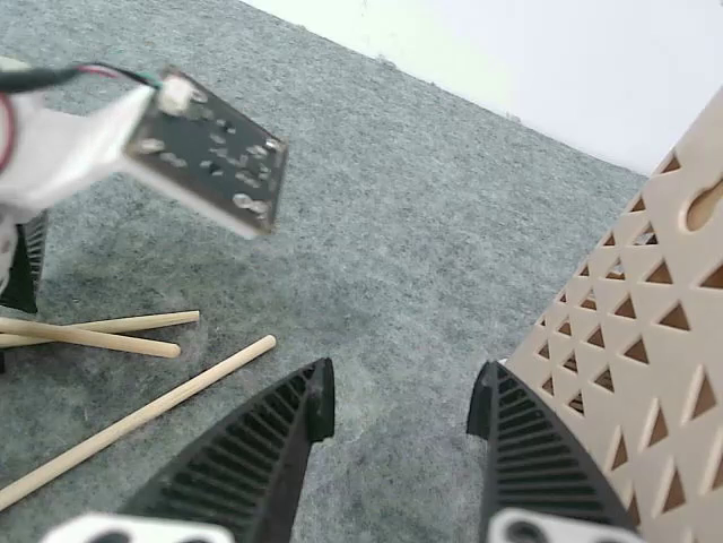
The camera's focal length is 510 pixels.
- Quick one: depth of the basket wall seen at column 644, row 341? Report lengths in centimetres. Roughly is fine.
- approximately 13 centimetres
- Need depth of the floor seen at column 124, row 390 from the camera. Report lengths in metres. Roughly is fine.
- approximately 0.18 metres
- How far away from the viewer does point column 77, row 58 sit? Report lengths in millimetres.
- approximately 283 millimetres
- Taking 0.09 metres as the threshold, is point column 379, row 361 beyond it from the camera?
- yep
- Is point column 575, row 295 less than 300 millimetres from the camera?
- yep
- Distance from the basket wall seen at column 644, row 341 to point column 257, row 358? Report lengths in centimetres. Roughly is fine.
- approximately 13 centimetres
